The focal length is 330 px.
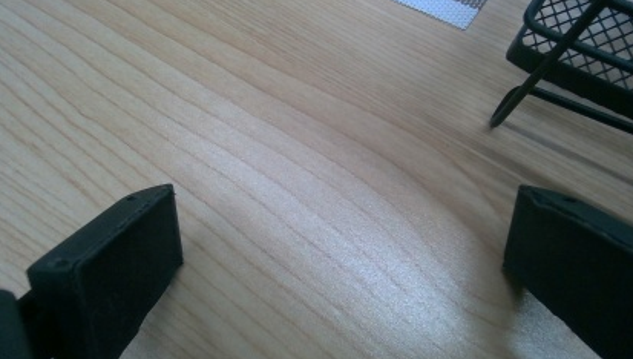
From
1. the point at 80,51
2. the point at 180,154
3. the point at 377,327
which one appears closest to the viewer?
the point at 377,327

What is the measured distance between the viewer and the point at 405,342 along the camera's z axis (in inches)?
3.46

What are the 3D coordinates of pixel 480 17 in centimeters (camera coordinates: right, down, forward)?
(7.0, -6.9, 14.1)

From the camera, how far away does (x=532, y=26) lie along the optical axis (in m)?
0.08

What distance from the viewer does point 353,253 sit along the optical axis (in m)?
0.10

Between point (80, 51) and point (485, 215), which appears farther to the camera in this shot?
point (80, 51)

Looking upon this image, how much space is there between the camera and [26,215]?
101 millimetres

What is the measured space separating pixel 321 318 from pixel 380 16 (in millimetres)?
121

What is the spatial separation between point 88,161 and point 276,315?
0.08 meters

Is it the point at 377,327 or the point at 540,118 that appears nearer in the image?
the point at 377,327

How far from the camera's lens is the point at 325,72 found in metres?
0.13

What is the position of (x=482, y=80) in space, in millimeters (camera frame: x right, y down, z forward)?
(63, -37, 126)

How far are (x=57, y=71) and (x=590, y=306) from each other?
6.99 inches

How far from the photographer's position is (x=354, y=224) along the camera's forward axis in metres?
0.10

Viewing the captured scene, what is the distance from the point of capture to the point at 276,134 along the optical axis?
4.53 inches

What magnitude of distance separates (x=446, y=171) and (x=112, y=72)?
128 millimetres

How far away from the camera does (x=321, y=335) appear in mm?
89

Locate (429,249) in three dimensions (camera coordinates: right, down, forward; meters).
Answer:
(0.033, 0.021, 0.098)

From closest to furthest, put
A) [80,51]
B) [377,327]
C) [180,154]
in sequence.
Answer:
[377,327] → [180,154] → [80,51]

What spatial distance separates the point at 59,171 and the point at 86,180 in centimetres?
1.1

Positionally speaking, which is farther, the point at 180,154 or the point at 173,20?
the point at 173,20

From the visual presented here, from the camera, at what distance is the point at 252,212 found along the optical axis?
103 millimetres
